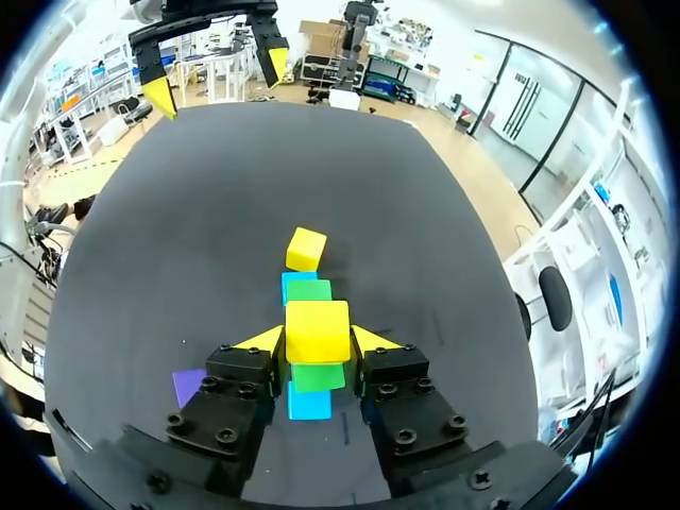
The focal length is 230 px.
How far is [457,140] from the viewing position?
2.631 metres

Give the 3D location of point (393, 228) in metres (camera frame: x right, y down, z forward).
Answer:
(0.087, -0.024, 0.280)

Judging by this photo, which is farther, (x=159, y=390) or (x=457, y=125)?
(x=457, y=125)

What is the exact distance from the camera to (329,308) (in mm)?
105

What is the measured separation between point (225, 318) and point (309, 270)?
9.1 centimetres

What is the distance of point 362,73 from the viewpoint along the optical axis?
258.7cm

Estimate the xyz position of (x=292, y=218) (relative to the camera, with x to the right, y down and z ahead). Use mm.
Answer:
(-39, -34, 259)

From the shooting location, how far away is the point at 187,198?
0.249 m

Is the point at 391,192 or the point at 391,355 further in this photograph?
the point at 391,192

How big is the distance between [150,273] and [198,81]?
4.199m

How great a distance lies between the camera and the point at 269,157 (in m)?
0.321

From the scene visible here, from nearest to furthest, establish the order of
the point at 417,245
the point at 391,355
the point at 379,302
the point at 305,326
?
the point at 391,355 < the point at 305,326 < the point at 379,302 < the point at 417,245

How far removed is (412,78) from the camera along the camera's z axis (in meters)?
3.015

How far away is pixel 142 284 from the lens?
17.5 cm

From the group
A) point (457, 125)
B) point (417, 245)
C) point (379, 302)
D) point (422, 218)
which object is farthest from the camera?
point (457, 125)

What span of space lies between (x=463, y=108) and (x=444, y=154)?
2360 millimetres

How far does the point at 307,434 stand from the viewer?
0.445 feet

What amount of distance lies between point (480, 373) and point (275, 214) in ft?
1.018

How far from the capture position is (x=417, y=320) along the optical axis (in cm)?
21.3

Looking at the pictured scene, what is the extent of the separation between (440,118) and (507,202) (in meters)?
2.139

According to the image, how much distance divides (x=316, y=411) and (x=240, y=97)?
9.377ft

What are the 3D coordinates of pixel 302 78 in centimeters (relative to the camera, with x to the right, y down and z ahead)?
(-34.7, -250.1, 260.3)

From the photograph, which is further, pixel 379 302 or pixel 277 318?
pixel 379 302
